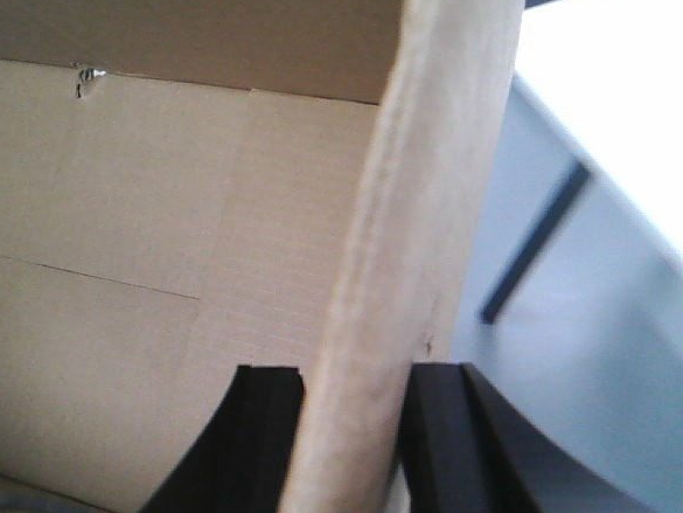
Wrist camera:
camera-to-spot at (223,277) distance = 33.2 centimeters
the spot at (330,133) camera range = 32.5 centimeters
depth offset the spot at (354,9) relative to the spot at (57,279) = -13.1 centimeters
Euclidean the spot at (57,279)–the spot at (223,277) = 11.2 centimeters
